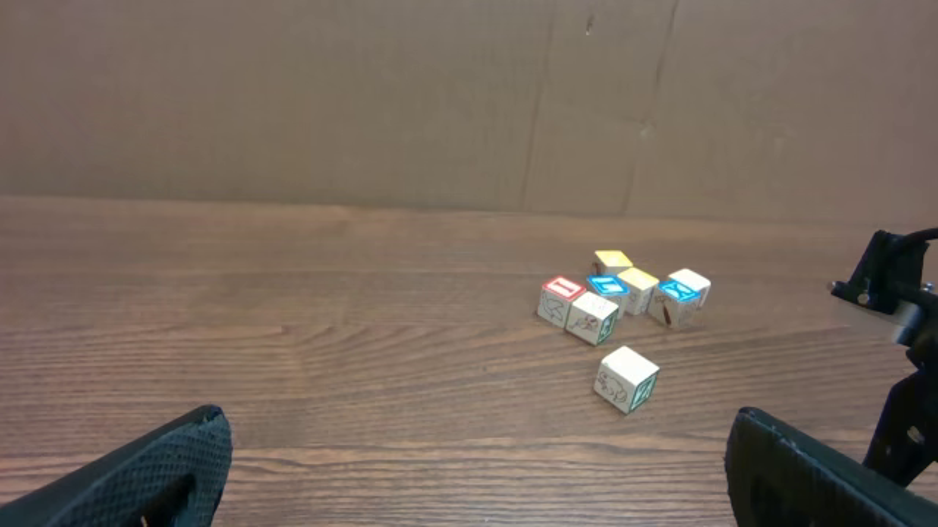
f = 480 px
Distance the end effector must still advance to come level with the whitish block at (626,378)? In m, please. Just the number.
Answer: 0.189
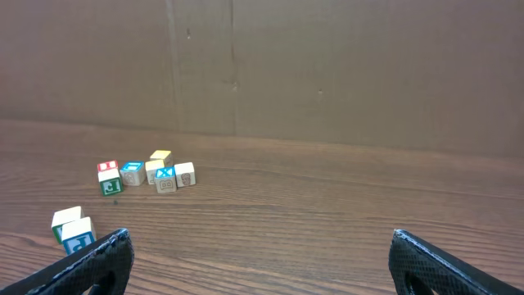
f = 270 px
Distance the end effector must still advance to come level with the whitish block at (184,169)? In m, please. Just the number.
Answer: 0.317
